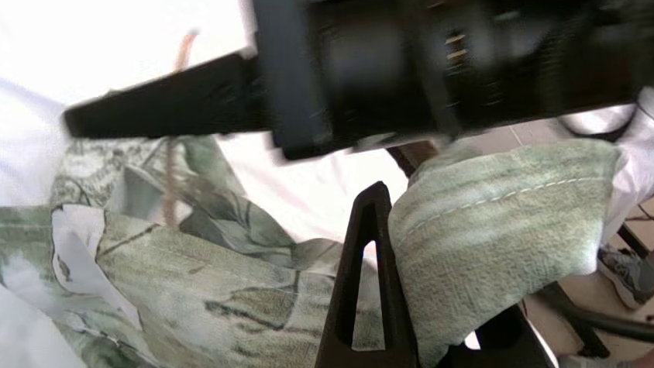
Operator: In terms of distance to the camera, which is greater: the surface at (49,349) or the surface at (46,66)?
1) the surface at (49,349)
2) the surface at (46,66)
Robot: 2
Operator: distance camera the surface at (37,342)
1) 35.6 centimeters
2) 22.2 centimeters
Robot: 1
Operator: Please tell me the depth of the surface at (650,289) as seen from the camera.
1) 97.6 centimeters
2) 377.5 centimeters
3) 240.5 centimeters
4) 153.2 centimeters
Robot: 4
Operator: Distance from camera: which is greater, the surface at (583,344) or the surface at (21,37)?
1) the surface at (21,37)
2) the surface at (583,344)
Robot: 2
Operator: depth of the surface at (25,333)
1) 128.8 centimeters
2) 35.6 centimeters
3) 67.7 centimeters
4) 244.9 centimeters
Robot: 2
Operator: Kindly provide the distance between the surface at (49,349) and the surface at (650,289).
1) 614.2 centimeters
2) 172.3 centimeters
3) 1159.5 centimeters
4) 325.3 centimeters
Robot: 2
Operator: what is distance between the surface at (21,37) and the surface at (46,66)
1) 3.5 centimeters
2) 2.4 centimeters
Robot: 1
